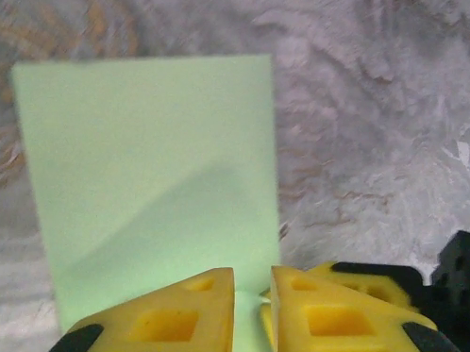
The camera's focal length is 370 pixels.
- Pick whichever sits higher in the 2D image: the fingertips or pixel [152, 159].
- Pixel [152, 159] is higher in the 2D image.
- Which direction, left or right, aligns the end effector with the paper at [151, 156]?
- I'm going with left.
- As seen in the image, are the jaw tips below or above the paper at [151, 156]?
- The jaw tips appear below the paper at [151, 156] in the image.
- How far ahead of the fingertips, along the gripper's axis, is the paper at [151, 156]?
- The paper at [151, 156] is 0.052 m ahead.
